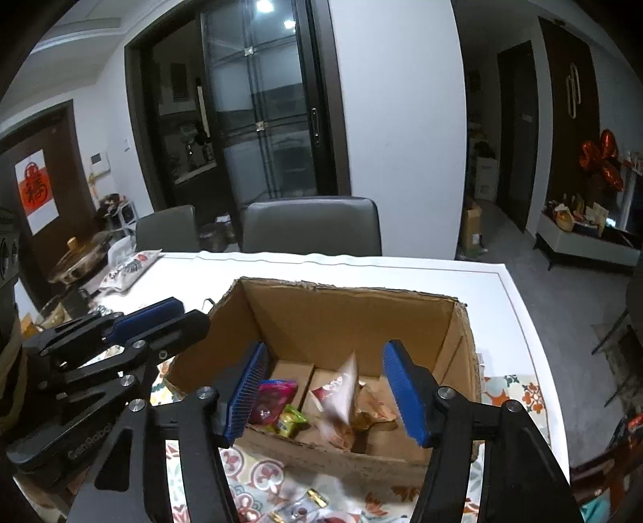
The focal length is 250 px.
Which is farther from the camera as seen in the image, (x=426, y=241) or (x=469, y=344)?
(x=426, y=241)

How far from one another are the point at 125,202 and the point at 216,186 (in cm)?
99.8

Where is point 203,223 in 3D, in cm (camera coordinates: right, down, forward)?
(-118.8, -52.9, 218.0)

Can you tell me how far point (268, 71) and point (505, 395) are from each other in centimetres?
159.7

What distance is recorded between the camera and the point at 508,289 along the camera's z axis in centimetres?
40.4

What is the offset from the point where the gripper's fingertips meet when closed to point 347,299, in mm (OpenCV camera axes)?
(20, -15, 104)

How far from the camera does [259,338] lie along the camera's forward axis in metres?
0.308

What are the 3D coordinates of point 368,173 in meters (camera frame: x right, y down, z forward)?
(0.216, -0.520, 1.159)

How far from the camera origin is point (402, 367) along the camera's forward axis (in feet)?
0.302

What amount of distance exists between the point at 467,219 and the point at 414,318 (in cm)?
121.6

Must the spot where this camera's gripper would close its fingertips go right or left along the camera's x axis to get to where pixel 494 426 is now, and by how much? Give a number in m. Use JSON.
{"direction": "right", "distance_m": 0.056}

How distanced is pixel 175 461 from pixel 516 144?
10.986 feet

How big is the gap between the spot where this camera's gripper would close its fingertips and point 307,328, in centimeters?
15.1

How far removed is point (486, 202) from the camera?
106.80 inches

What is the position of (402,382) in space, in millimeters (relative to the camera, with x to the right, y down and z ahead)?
(31, 42, 88)

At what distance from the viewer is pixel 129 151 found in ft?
4.292

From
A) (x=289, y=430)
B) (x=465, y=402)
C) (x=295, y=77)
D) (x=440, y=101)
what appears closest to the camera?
(x=465, y=402)

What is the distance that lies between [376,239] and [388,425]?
42.7 centimetres

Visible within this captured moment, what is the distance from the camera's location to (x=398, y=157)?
3.508 feet

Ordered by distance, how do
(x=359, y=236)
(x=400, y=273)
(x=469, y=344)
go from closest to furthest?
(x=469, y=344)
(x=400, y=273)
(x=359, y=236)

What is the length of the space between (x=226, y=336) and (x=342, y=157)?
3.703 ft

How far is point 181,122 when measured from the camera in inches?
82.79

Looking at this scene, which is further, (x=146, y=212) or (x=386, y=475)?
(x=146, y=212)

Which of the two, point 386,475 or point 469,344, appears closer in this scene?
point 386,475

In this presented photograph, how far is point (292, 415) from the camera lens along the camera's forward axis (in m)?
0.245

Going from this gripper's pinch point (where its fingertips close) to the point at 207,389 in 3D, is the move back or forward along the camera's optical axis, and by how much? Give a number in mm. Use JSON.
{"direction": "back", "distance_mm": 53}

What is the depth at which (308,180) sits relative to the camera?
1366mm
